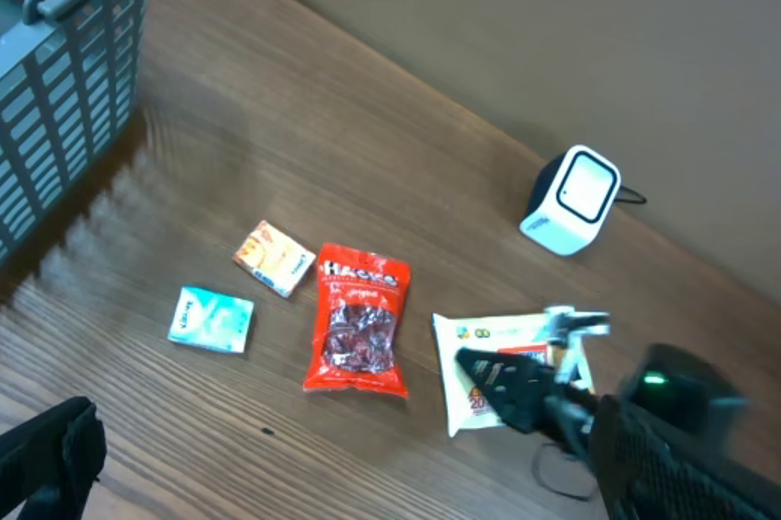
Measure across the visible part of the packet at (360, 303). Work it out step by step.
Actual size ≈ 15.4 cm
Edge pixels: (355, 388), (364, 252)
Size in the image = √((364 − 355)² + (388 − 252)²) = 136 px
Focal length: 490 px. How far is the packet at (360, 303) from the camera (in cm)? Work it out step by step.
Distance from the camera = focal length × actual size / size in the image = 490 × 15.4 / 136 = 55.5 cm
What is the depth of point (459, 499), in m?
0.530
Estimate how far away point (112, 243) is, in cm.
50.6
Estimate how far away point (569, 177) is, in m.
0.635
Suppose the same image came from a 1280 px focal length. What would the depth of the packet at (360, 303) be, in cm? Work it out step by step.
Distance from the camera = focal length × actual size / size in the image = 1280 × 15.4 / 136 = 144.9 cm
